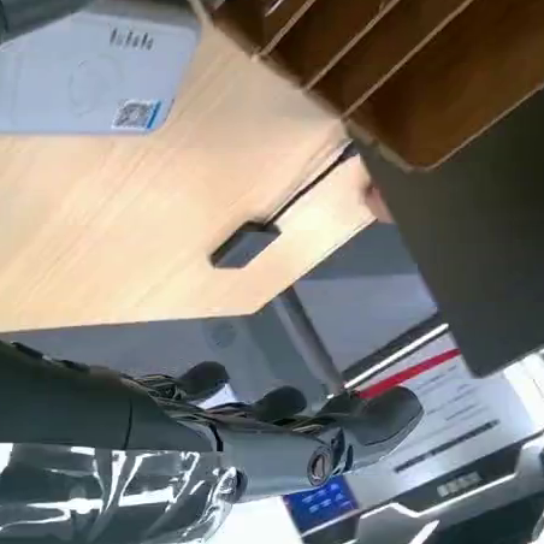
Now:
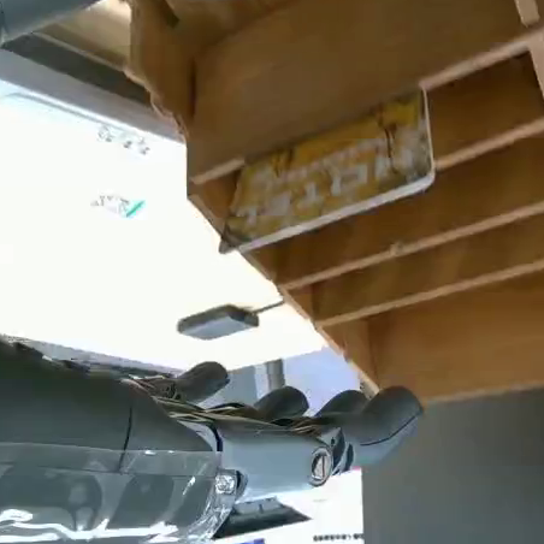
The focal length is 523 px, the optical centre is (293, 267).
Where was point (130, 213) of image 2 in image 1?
[150, 124]
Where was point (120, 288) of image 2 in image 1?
[154, 228]
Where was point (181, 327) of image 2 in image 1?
[213, 259]
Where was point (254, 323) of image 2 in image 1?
[277, 231]
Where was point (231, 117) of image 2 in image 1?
out of view
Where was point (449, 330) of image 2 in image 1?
[448, 92]
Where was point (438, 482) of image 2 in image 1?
[486, 243]
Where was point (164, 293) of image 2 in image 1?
[191, 222]
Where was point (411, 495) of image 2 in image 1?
[468, 265]
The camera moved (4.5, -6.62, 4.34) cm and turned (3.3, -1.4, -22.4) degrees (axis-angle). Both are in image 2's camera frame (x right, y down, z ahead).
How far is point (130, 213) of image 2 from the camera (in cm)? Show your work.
Match in image 1: (150, 124)
Lens distortion: small
With the camera's turn undone = (150, 124) rotated by (-3.3, 1.4, 22.4) degrees = (224, 116)
Disparity in y = 116 - 213 = -97 px
Pixels from centre = 116 - 267 = -151 px
Depth = (focal length * move down - pixels from centre * move ahead) / disparity = (523 * (-6.62) - (-151) * 4.34) / (-97) = (-3462.26 - (-655.34)) / (-97) = -2806.92 / (-97) = 28.9 cm
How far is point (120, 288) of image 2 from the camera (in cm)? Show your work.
Match in image 1: (154, 228)
Lens distortion: small
With the camera's turn undone = (154, 228) rotated by (-3.3, 1.4, 22.4) degrees = (187, 211)
Disparity in y = 211 - 288 = -77 px
Pixels from centre = 211 - 267 = -56 px
Depth = (focal length * move down - pixels from centre * move ahead) / disparity = (523 * (-6.62) - (-56) * 4.34) / (-77) = (-3462.26 - (-243.04)) / (-77) = -3219.22 / (-77) = 41.8 cm
